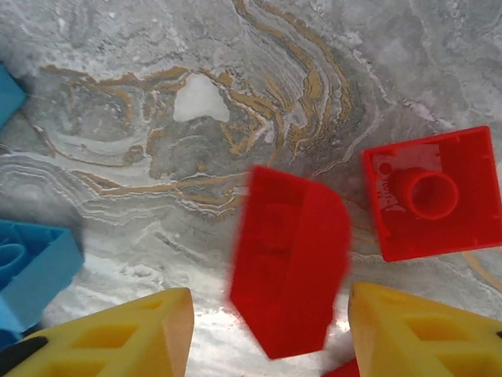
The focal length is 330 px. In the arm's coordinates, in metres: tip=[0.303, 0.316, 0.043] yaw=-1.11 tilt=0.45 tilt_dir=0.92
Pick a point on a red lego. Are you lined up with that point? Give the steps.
Red lego: pixel (435, 194)
Where the gripper would land: (270, 300)
Offset right in the picture ≈ 0.046 m
Offset up in the picture ≈ 0.031 m
Picture right, in the arm's axes = (cos(yaw), sin(yaw)) = (cos(-1.11), sin(-1.11)) = (0.445, -0.896)
Picture up, in the arm's axes = (-sin(yaw), cos(yaw)) = (0.896, 0.445)
Move = offset right × picture right + offset up × picture up = 0.046 × (0.445, -0.896) + 0.031 × (0.896, 0.445) = (0.048, -0.027) m
New position = tip + move = (0.303, 0.316) + (0.048, -0.027) = (0.351, 0.289) m
Distance to move = √(0.048² + (-0.027)²) = 0.055 m
Lined up (within 0.02 m)? 0.055 ≥ 0.02, so no
